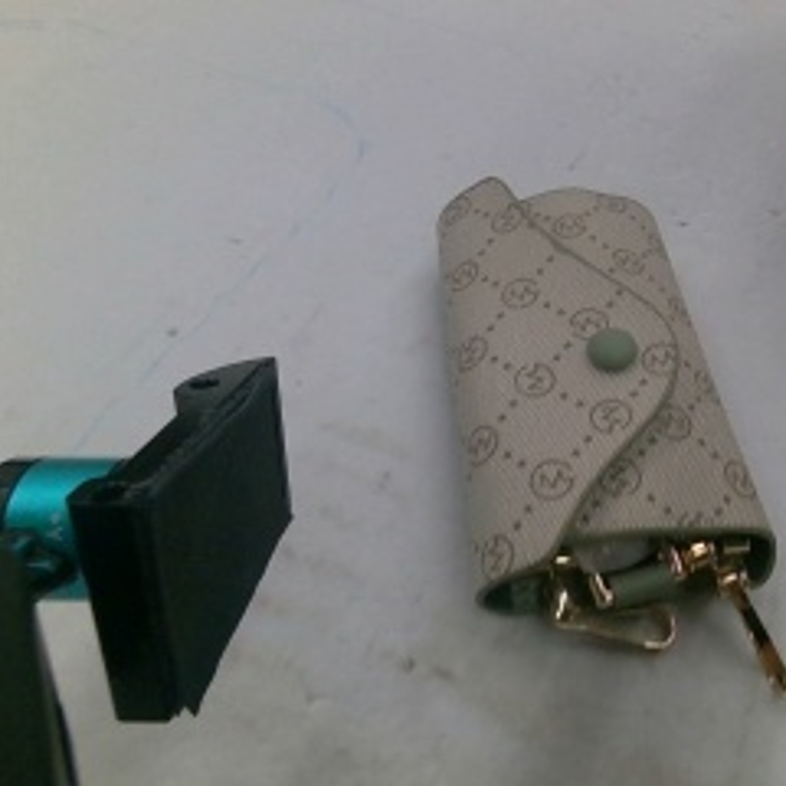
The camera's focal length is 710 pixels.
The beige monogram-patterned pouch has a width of 0.058 m.
